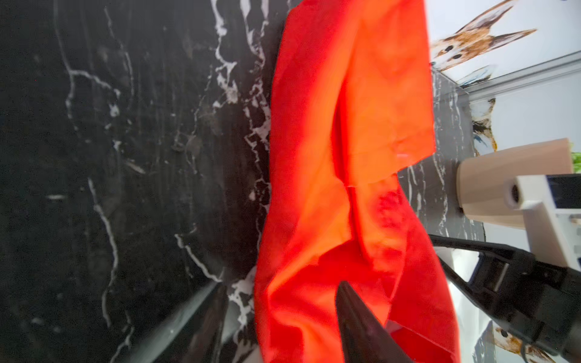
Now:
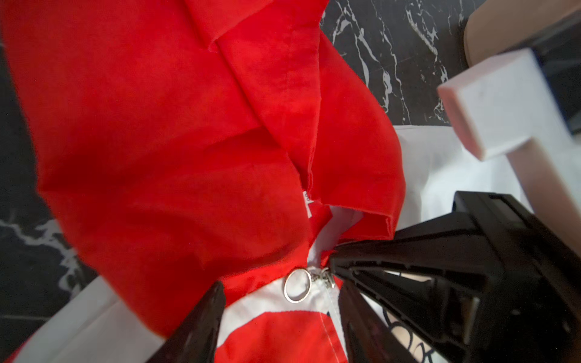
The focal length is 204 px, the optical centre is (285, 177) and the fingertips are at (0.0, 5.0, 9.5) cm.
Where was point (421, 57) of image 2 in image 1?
[436, 186]
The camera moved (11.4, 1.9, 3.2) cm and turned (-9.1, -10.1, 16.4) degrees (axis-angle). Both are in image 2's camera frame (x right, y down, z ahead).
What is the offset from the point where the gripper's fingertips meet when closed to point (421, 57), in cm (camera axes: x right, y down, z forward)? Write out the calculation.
In image 1: (436, 186)
Lens distortion: small
Without the rotation = (436, 186) rotated by (9.1, 10.1, -16.4) degrees = (496, 95)
Shift in x = 496 − 421 = 75 px
Pixels from centre = 496 − 285 = 211 px
Depth = (focal length × move right − pixels from centre × move ahead) / shift = (204 × 11.4 − 211 × 3.2) / 75 = (2325.6 − 675.2) / 75 = 1650.4 / 75 = 22.0 cm
Right of the camera ≈ 14.7 cm
Down from the camera ≈ -12.2 cm
Offset = (right, down, depth) − fingertips = (14.7, -12.2, 22.0) − (0.0, 5.0, 9.5) = (14.7, -17.2, 12.5) cm
Would the fingertips close on that exact spot? no
